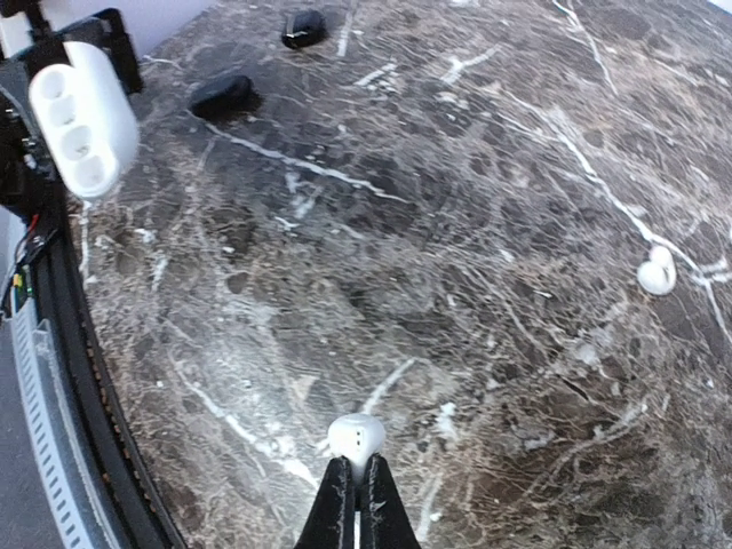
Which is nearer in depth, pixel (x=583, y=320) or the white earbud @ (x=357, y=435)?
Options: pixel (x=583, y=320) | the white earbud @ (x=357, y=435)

the white earbud @ (x=357, y=435)

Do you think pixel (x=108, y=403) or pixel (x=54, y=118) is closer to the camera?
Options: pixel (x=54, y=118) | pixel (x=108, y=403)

pixel (x=54, y=118)

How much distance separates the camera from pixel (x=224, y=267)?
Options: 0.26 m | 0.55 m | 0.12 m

0.26 m

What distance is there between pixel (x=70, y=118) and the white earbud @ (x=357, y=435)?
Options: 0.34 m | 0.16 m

0.16 m

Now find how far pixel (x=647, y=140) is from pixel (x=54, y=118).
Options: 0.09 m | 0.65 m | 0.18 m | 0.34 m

0.34 m

